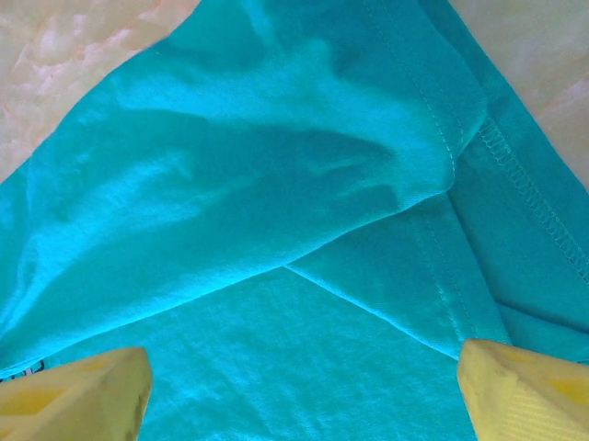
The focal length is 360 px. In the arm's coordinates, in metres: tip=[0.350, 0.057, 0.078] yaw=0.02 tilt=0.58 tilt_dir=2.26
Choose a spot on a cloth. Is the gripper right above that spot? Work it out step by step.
Cloth: at (301, 197)
Where the gripper would land: (357, 310)
Error right in the picture ≈ -0.021 m
Error up in the picture ≈ 0.047 m
Picture right, in the arm's axes = (cos(yaw), sin(yaw)) = (cos(0.02), sin(0.02)) = (1.000, 0.020)
Picture up, in the arm's axes = (-sin(yaw), cos(yaw)) = (-0.020, 1.000)
Move = error right · picture right + error up · picture up = -0.021 · (1.000, 0.020) + 0.047 · (-0.020, 1.000) = (-0.022, 0.047) m
Target = tip + move = (0.350, 0.057) + (-0.022, 0.047) = (0.328, 0.104) m
Distance to move = √((-0.022)² + 0.047²) = 0.052 m
Lined up (within 0.02 m)? 0.052 ≥ 0.02, so no
